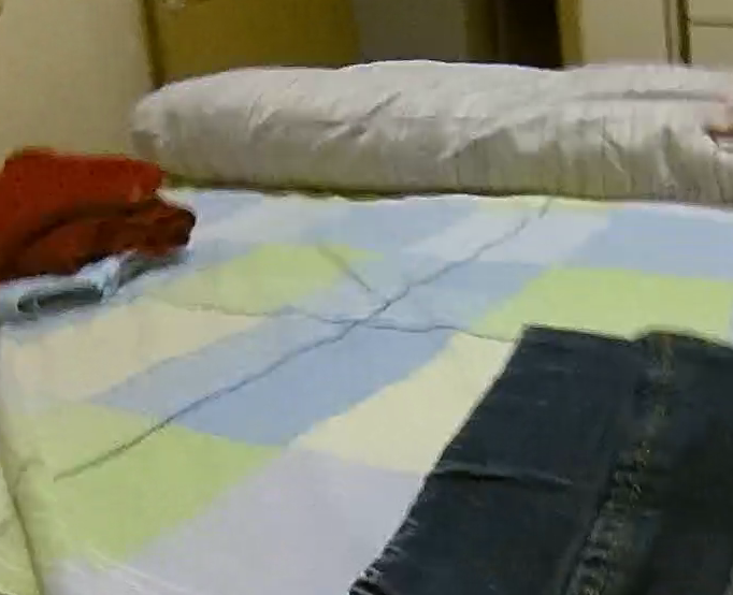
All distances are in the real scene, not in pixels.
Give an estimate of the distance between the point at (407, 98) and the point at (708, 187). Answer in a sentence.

distance from the point at (407, 98) to the point at (708, 187) is roughly 37.7 centimetres

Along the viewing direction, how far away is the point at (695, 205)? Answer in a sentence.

The depth at the point at (695, 205) is 73.3 centimetres.

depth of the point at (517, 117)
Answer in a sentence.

The point at (517, 117) appears at a camera distance of 85.4 centimetres.

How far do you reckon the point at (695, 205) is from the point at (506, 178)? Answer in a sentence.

The actual distance between the point at (695, 205) and the point at (506, 178) is close to 20.7 centimetres.

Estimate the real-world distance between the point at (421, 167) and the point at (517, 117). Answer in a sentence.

From the point at (421, 167) to the point at (517, 117) it is 12.1 centimetres.

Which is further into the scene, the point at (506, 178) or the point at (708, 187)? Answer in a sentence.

Of the pair the point at (506, 178) and the point at (708, 187), the one farther out is the point at (506, 178).

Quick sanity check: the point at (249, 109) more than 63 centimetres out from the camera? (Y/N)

Y.

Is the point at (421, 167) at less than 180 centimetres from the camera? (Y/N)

Y.

